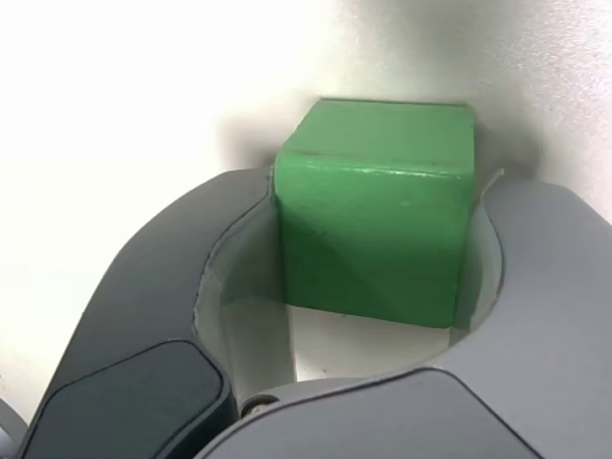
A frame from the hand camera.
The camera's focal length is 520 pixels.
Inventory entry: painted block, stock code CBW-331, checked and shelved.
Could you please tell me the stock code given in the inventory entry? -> The stock code in the entry is CBW-331.
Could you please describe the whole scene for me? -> A green block sits between the two dark grey fingers of a gripper, seen from close up. Behind it is a pale, plain surface that is very bright on the left and shows soft grey shading toward the top right.
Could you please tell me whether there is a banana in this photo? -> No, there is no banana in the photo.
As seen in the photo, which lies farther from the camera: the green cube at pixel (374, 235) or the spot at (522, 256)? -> The green cube at pixel (374, 235).
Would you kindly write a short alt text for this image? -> Close-up of a green block between the grey fingers of a gripper against a pale surface.
